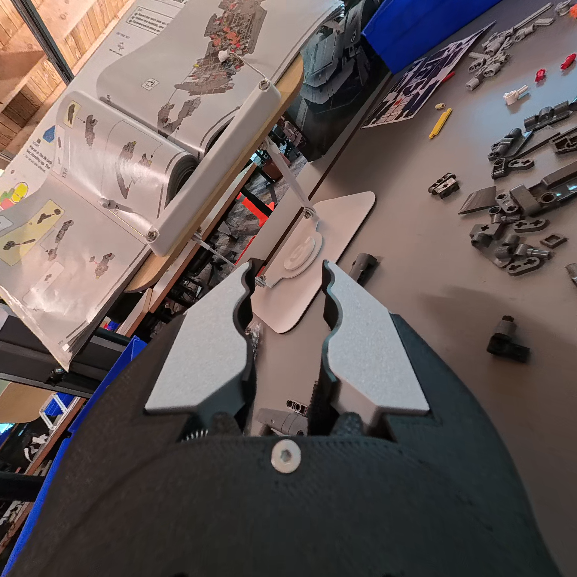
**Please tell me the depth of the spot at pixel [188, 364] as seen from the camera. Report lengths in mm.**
Looks like 73 millimetres.

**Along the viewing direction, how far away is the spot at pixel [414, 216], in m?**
Roughly 0.245 metres from the viewpoint.

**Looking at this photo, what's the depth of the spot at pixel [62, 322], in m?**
The camera is 0.251 metres from the spot at pixel [62, 322].

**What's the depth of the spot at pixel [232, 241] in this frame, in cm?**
Approximately 431.5 centimetres.

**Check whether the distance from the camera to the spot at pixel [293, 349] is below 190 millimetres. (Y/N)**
N

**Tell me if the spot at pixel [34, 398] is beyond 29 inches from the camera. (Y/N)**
Y

